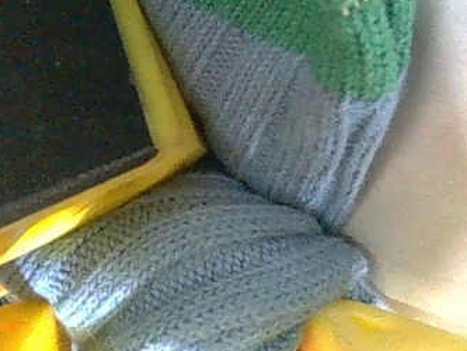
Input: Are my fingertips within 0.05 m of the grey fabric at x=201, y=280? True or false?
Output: true
